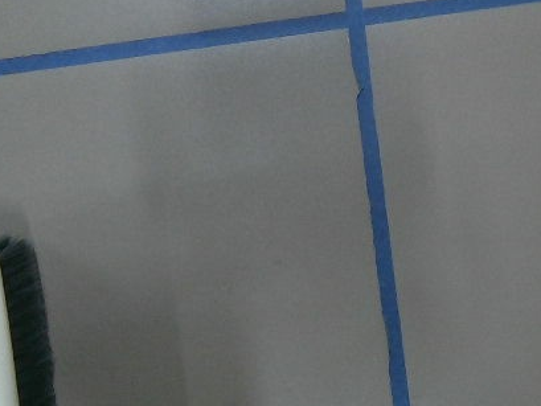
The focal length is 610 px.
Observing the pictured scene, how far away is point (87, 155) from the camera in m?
0.370

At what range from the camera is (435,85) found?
361 millimetres

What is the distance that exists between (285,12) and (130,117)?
0.111 metres

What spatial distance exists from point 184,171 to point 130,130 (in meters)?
0.041

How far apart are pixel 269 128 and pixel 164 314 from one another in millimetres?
127

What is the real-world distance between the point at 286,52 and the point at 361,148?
7.3cm

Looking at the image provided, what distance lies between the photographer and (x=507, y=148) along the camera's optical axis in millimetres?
356

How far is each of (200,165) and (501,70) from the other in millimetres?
186

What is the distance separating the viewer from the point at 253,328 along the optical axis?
14.17 inches

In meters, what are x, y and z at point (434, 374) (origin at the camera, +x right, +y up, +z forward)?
(0.096, -0.100, 0.353)

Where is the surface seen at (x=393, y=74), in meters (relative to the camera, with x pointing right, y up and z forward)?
(0.072, 0.076, 0.362)

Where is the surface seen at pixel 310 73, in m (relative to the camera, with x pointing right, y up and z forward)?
(0.024, 0.077, 0.365)

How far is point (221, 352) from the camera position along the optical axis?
36.0cm

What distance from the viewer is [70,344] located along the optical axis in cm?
36.5

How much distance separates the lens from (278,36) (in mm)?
367

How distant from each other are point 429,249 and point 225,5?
0.617 feet

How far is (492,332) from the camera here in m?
0.352

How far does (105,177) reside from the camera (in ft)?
1.210
